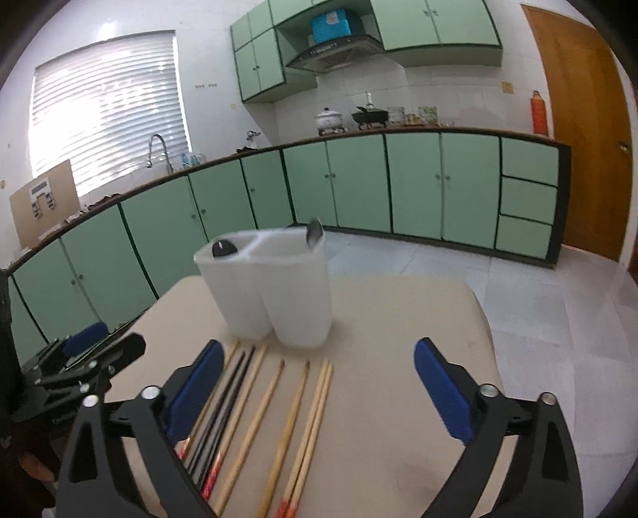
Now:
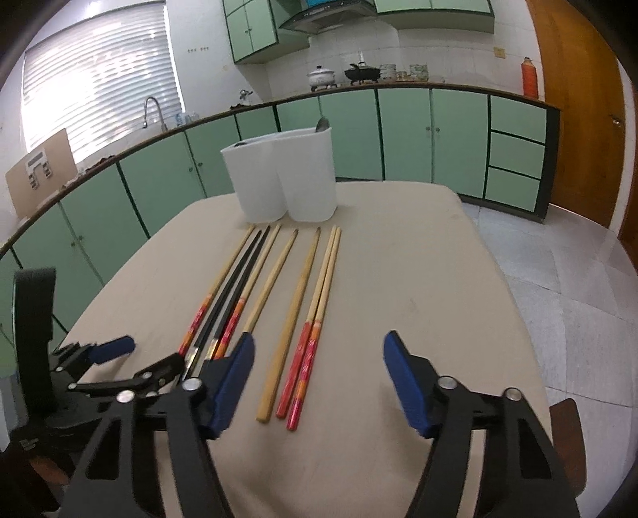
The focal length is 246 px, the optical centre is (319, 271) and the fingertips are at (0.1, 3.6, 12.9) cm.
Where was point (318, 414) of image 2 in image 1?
out of view
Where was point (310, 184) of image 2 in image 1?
[298, 310]
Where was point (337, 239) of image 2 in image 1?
[326, 386]
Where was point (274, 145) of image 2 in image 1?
[260, 269]
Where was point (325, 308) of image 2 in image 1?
[303, 487]
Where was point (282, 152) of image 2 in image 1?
[266, 274]
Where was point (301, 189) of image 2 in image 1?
[288, 314]
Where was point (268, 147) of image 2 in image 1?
[253, 269]
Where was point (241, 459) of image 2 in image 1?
out of view
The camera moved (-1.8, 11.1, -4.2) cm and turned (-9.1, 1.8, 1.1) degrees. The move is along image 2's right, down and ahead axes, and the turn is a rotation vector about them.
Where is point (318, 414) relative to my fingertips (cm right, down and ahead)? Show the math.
Match in image 1: out of view, so can't triangulate
Estimated depth ~ 13.1 cm
Right of the camera ~ 0.0 cm
Down from the camera ~ 8.6 cm
From the fingertips = (right, down, depth) - fingertips = (0.0, 8.6, 13.1) - (0.1, 3.6, 12.9) = (-0.1, 5.0, 0.2) cm
Between the fingers? no
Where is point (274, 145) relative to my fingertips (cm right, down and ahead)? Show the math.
Match in image 1: (260, 269)
Lens distortion: too large to triangulate
Estimated depth ~ 26.0 cm
Right of the camera ~ -5.2 cm
Down from the camera ~ -15.0 cm
From the fingertips = (right, down, depth) - fingertips = (-5.2, -15.0, 26.0) - (0.1, 3.6, 12.9) = (-5.3, -18.6, 13.1) cm
Between the fingers? no
